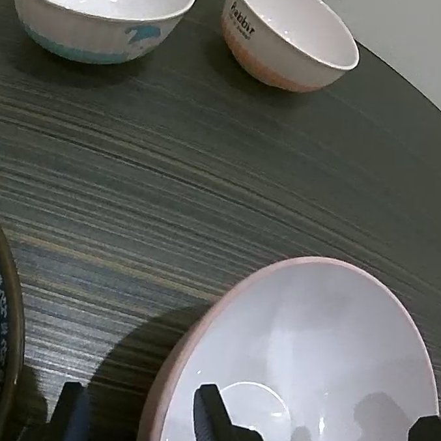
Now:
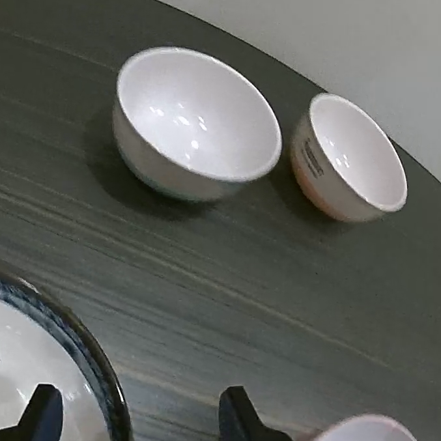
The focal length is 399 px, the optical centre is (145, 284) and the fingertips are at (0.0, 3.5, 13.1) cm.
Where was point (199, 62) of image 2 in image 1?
out of view
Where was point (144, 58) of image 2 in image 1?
out of view
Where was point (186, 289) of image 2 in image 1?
[105, 153]
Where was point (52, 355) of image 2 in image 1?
out of view
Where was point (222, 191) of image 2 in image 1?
[135, 46]
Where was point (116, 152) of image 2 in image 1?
[27, 33]
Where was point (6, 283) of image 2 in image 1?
out of view
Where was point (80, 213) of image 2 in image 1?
out of view
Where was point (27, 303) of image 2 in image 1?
out of view
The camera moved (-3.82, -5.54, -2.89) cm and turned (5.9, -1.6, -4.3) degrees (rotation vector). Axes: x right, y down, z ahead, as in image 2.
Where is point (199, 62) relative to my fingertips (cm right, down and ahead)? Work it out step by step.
Same point in image 1: out of view, so can't triangulate
Estimated depth ≈ 24.3 cm
Right of the camera ≈ 3.7 cm
Down from the camera ≈ -15.4 cm
Offset = (right, down, depth) - fingertips = (3.7, -15.4, 24.3) - (0.0, 3.5, 13.1) = (3.7, -18.9, 11.2) cm
Between the fingers? no
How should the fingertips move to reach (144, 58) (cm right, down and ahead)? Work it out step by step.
Same point in image 1: out of view, so can't triangulate
Estimated depth ≈ 23.0 cm
Right of the camera ≈ -0.1 cm
Down from the camera ≈ -14.7 cm
Offset = (right, down, depth) - fingertips = (-0.1, -14.7, 23.0) - (0.0, 3.5, 13.1) = (-0.1, -18.2, 9.9) cm
Between the fingers? no
